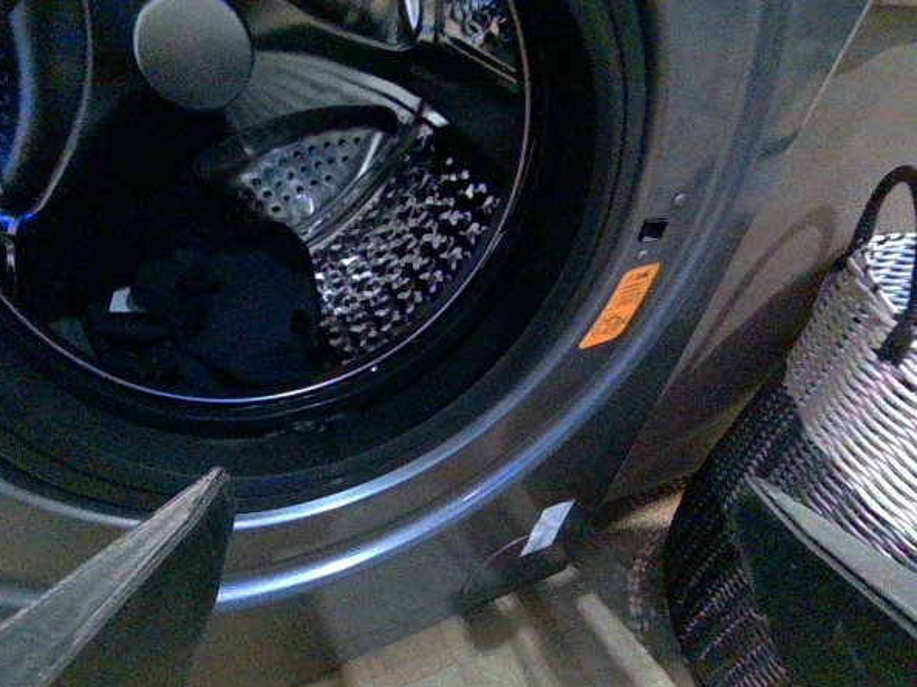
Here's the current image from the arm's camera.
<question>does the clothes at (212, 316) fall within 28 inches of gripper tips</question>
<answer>yes</answer>
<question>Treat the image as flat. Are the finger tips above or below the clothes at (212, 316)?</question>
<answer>below</answer>
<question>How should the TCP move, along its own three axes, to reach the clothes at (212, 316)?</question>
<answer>left 6.8 inches, down 5.1 inches, forward 14.3 inches</answer>
